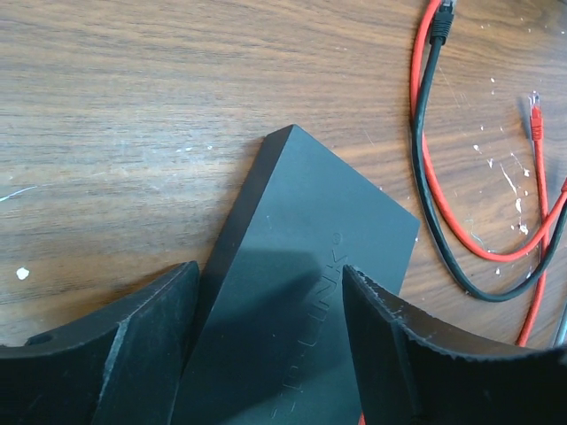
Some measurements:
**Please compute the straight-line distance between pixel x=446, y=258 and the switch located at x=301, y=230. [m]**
Best guess: 0.148 m.

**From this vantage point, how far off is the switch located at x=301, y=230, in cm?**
Roughly 15.0 cm from the viewpoint.

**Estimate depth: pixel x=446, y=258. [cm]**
24.8 cm.

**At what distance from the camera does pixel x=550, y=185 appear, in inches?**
Somewhere near 14.0 in.

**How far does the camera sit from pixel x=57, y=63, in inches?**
Roughly 5.0 in from the viewpoint.

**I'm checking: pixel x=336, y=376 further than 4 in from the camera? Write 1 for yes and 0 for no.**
1

